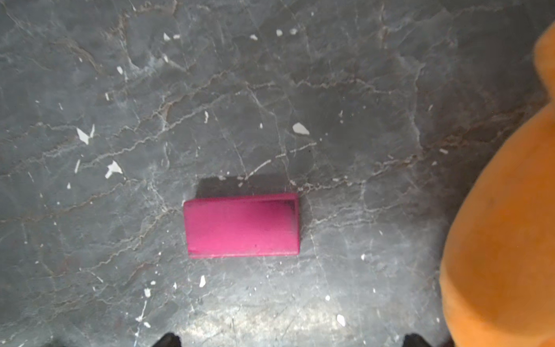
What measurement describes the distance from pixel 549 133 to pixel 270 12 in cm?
13.0

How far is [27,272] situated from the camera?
0.18m

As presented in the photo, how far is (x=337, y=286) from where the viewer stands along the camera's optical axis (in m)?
0.15

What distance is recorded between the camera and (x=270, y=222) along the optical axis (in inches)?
5.33

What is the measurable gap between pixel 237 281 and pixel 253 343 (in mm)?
38

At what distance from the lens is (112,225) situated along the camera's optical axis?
0.548 ft

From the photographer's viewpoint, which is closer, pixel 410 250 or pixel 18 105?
pixel 410 250

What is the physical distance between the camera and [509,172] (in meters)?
0.10

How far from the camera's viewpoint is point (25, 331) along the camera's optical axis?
184 millimetres

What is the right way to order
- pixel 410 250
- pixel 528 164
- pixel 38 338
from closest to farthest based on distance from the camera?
1. pixel 528 164
2. pixel 410 250
3. pixel 38 338

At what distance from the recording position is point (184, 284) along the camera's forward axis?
0.16m

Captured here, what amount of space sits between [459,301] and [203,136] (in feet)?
0.48

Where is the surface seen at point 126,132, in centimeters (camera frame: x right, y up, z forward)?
(-8.6, 2.1, 16.1)

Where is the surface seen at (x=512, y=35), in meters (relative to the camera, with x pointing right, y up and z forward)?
(0.115, 0.063, 0.126)

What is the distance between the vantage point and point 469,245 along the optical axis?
0.10m

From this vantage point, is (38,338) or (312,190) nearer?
(312,190)

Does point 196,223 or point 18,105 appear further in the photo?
point 18,105

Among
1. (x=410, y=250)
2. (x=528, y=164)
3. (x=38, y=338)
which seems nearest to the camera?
(x=528, y=164)

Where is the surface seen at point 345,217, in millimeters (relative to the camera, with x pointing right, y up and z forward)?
(38, -23, 144)

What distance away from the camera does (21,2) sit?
0.17 meters

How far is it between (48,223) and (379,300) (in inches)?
8.09

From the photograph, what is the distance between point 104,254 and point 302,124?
0.466ft

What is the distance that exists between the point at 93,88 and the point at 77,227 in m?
0.08
